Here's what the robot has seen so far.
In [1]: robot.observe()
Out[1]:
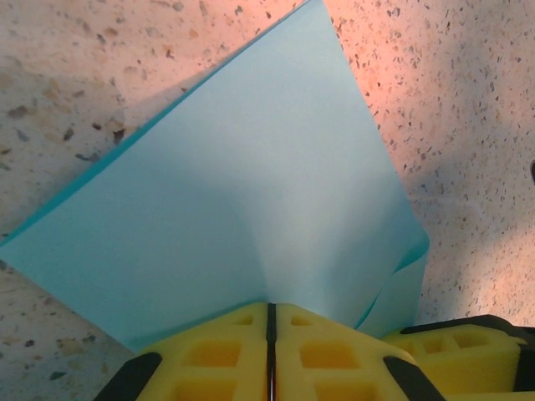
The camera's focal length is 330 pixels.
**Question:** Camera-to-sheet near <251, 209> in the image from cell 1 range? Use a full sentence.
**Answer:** The distance between the camera and the sheet near <251, 209> in the image from cell 1 comes out to 3.4 inches.

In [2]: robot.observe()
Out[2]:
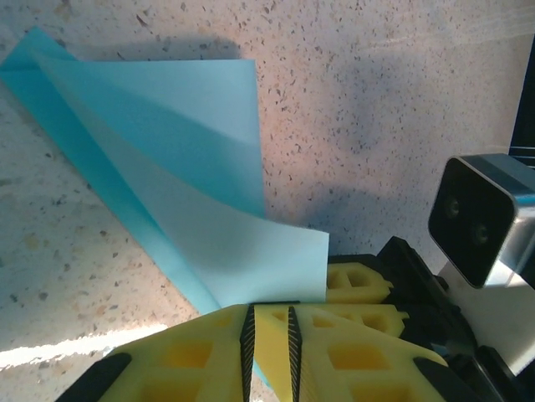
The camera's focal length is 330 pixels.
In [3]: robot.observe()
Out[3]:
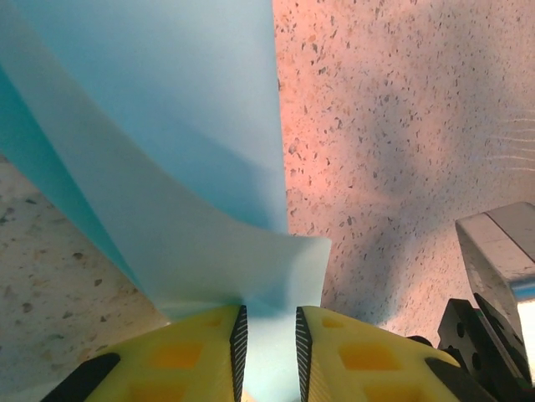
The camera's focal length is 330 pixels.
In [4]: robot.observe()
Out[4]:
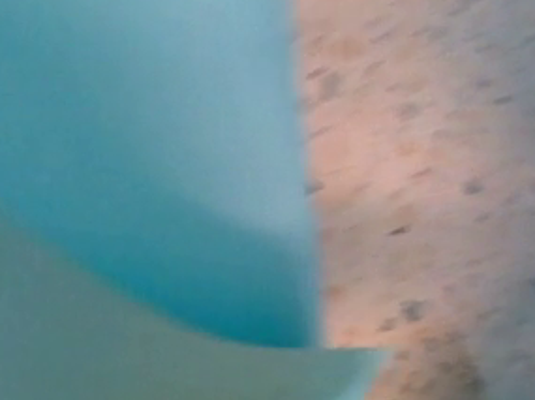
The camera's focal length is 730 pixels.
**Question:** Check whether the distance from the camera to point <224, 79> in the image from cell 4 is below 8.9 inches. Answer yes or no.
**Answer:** yes

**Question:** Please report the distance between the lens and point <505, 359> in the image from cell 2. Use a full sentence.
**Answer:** Point <505, 359> in the image from cell 2 sits 5.2 inches from the camera.

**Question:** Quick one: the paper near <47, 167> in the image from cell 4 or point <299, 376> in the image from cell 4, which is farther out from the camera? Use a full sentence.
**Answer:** For point <299, 376> in the image from cell 4 versus the paper near <47, 167> in the image from cell 4, the deeper object is point <299, 376> in the image from cell 4.

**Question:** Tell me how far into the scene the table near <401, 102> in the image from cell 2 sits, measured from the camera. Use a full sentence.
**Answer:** The distance from the camera to the table near <401, 102> in the image from cell 2 is 9.4 inches.

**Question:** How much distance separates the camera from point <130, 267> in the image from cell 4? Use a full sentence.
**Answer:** Point <130, 267> in the image from cell 4 sits 3.9 inches from the camera.

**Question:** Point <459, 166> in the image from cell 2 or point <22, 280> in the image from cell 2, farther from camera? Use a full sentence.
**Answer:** Measured from the camera, the farther of point <459, 166> in the image from cell 2 and point <22, 280> in the image from cell 2 is point <459, 166> in the image from cell 2.

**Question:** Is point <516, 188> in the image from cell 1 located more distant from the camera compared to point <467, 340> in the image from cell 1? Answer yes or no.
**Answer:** yes

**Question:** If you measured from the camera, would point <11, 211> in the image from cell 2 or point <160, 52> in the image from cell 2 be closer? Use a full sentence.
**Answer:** Measured from the camera, the closer of point <11, 211> in the image from cell 2 and point <160, 52> in the image from cell 2 is point <11, 211> in the image from cell 2.

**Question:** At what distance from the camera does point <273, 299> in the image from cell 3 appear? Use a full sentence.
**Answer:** Measured from the camera, point <273, 299> in the image from cell 3 is 4.0 inches away.

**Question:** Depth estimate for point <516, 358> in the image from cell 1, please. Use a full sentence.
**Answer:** Point <516, 358> in the image from cell 1 is at a depth of 3.9 inches.

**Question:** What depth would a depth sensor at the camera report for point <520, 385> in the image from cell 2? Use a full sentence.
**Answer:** The distance from the camera to point <520, 385> in the image from cell 2 is 4.8 inches.

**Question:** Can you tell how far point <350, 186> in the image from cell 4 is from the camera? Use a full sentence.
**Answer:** The estimated depth of point <350, 186> in the image from cell 4 from the camera is 4.6 inches.

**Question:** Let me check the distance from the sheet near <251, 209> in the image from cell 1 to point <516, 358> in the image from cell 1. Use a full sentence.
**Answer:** As the crow flies, the sheet near <251, 209> in the image from cell 1 to point <516, 358> in the image from cell 1 is 3.7 inches.

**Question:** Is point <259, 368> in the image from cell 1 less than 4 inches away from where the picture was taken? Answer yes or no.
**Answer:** yes

